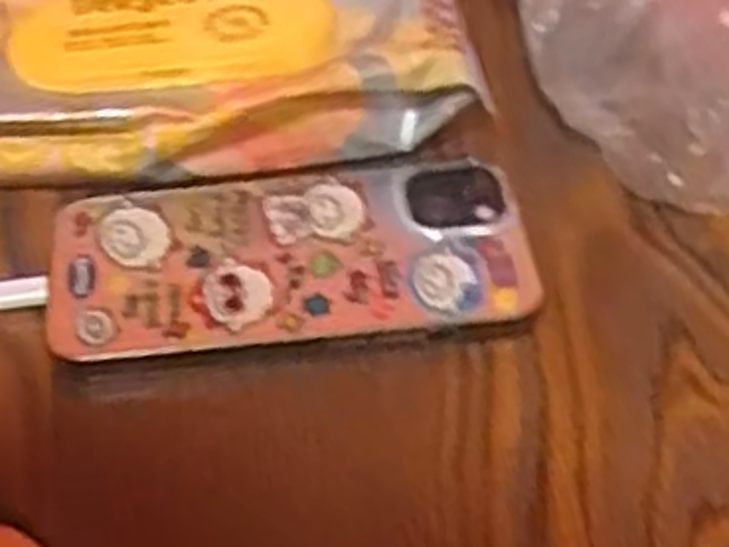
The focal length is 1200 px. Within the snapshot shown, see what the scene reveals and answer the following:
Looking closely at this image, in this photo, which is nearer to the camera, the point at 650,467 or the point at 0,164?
the point at 650,467

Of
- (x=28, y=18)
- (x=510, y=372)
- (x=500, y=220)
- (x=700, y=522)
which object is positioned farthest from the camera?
(x=28, y=18)

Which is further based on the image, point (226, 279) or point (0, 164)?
point (0, 164)

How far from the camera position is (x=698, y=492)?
0.323m

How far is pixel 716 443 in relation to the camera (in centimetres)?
33.5

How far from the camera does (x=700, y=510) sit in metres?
0.319

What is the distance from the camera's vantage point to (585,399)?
34.6 centimetres

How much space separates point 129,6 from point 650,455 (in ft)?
0.804

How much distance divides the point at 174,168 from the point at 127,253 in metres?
0.039

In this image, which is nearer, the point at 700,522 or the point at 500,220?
the point at 700,522

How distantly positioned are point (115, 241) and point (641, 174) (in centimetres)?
17.0

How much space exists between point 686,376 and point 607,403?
2.6cm

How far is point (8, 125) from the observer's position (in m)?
0.403

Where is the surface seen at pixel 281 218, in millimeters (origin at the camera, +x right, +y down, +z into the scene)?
(-28, -17, 392)

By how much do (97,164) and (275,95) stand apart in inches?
2.55

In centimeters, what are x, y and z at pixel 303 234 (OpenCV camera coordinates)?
(-2.0, -1.2, 38.6)

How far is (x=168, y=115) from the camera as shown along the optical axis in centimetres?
39.9

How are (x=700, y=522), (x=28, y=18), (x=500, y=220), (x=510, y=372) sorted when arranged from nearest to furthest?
(x=700, y=522)
(x=510, y=372)
(x=500, y=220)
(x=28, y=18)

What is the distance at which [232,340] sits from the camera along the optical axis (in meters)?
0.357

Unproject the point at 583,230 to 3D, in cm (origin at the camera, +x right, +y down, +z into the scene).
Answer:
(6.8, -1.3, 38.9)

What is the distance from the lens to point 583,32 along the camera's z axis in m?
0.414

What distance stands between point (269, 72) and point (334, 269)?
0.084 m

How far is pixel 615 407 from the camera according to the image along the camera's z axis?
1.127 feet
